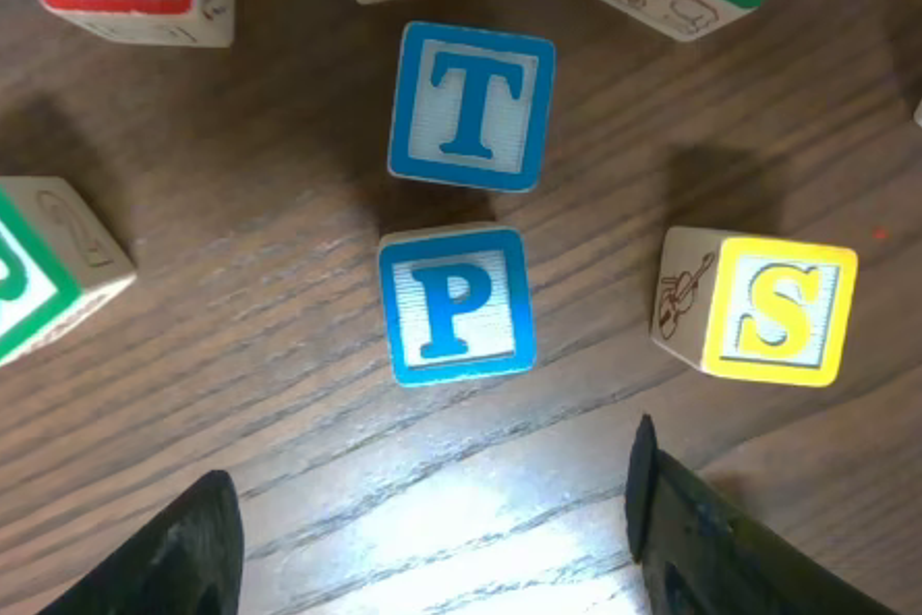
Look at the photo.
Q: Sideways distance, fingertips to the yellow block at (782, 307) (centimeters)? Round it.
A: 7 right
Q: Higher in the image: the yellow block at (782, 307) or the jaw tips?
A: the yellow block at (782, 307)
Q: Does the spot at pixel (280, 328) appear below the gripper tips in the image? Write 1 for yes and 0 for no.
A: 0
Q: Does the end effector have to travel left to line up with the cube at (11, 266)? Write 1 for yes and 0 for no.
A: 1
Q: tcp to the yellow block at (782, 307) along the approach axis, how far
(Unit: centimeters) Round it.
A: 5
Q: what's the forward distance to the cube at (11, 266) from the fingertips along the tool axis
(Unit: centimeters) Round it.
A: 5
